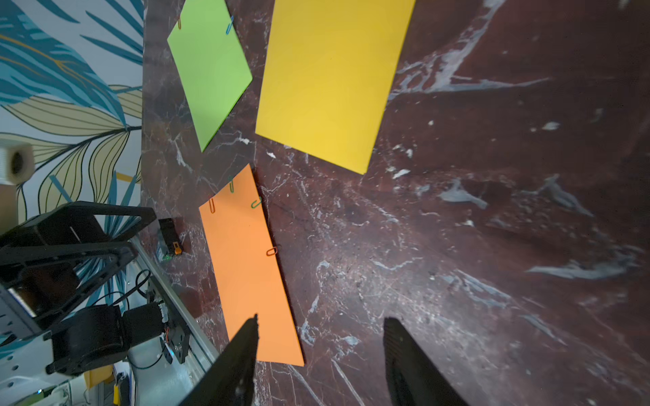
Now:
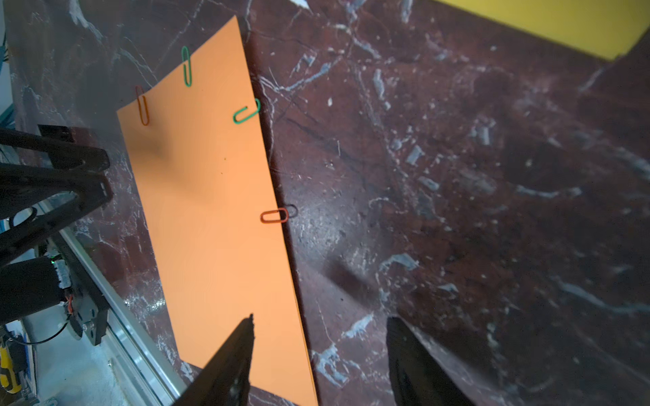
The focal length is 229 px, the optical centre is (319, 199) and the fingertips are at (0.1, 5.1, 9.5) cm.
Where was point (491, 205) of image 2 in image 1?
[346, 232]
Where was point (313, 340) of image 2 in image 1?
[297, 320]
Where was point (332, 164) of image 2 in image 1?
[292, 222]
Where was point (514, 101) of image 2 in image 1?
[343, 190]
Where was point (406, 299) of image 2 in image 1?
[329, 283]
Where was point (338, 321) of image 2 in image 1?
[305, 305]
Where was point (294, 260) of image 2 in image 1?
[283, 274]
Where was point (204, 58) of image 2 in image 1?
[238, 180]
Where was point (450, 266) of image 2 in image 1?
[340, 262]
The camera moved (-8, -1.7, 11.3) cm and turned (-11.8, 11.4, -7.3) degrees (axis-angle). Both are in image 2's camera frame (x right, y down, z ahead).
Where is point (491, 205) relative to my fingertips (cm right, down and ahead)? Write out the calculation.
Same point in image 1: (346, 232)
Lens distortion: small
Without the rotation = (346, 232) rotated by (11.8, -11.4, 7.3) degrees = (299, 185)
Disparity in x = 299 - 491 = -192 px
Pixels from centre = 299 - 319 = -20 px
Depth = (focal length × move right - pixels from centre × move ahead) / disparity = (229 × (-8) - (-20) × 11.3) / (-192) = (-1832 - (-226)) / (-192) = -1606 / (-192) = 8.4 cm
Right of the camera = (x - centre x) × depth / focal length = (491 - 319) × 8.4 / 229 = 6.3 cm
Down from the camera = (y - centre y) × depth / focal length = (205 - 199) × 8.4 / 229 = 0.2 cm
From the fingertips = (right, down, depth) - fingertips = (6.3, 0.2, 8.4) - (0.1, 5.1, 9.5) = (6.2, -4.9, -1.1) cm
If I closed now, would that point be between the fingertips? no
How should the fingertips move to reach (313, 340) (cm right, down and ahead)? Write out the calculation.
Same point in image 1: (297, 320)
Lens distortion: small
Without the rotation = (297, 320) rotated by (11.8, -11.4, 7.3) degrees = (241, 262)
Disparity in y = 262 - 340 = -78 px
Pixels from centre = 262 - 199 = 63 px
Depth = (focal length × move down - pixels from centre × move ahead) / disparity = (229 × (-1.7) - 63 × 11.3) / (-78) = (-389.3 - 711.9) / (-78) = -1101.2 / (-78) = 14.1 cm
Right of the camera ≈ -0.3 cm
Down from the camera ≈ 8.1 cm
From the fingertips = (right, down, depth) - fingertips = (-0.3, 8.1, 14.1) - (0.1, 5.1, 9.5) = (-0.4, 3.0, 4.6) cm
If I closed now, would that point be between the fingertips? no
